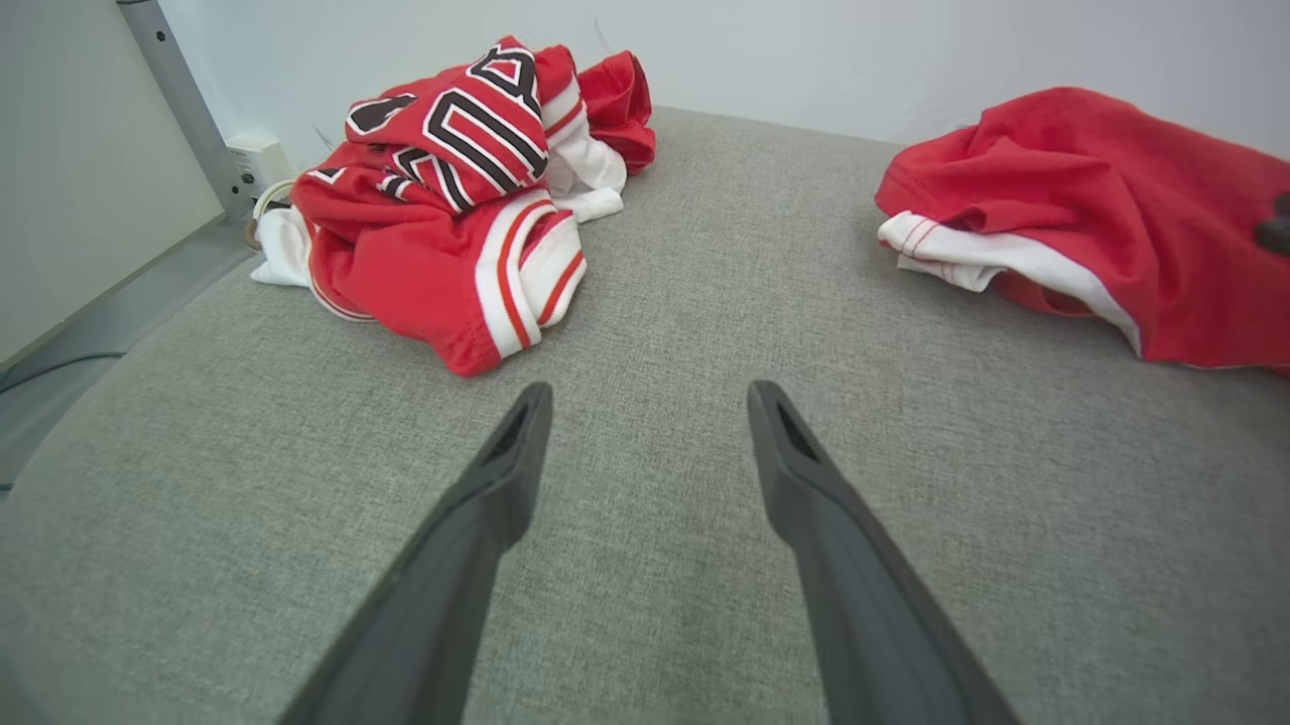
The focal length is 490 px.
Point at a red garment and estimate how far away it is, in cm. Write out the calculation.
Location: (616, 89)
Edges: (607, 58), (635, 173)
Size in the image = √((635 - 607)² + (173 - 58)²) = 118 px
Physical size ≈ 6.1 cm
Depth = focal length × physical size / size in the image = 490 × 6.1 / 118 = 25.3 cm
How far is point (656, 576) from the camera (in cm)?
13.9
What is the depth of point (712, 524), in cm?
14.8
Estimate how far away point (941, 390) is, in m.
0.176
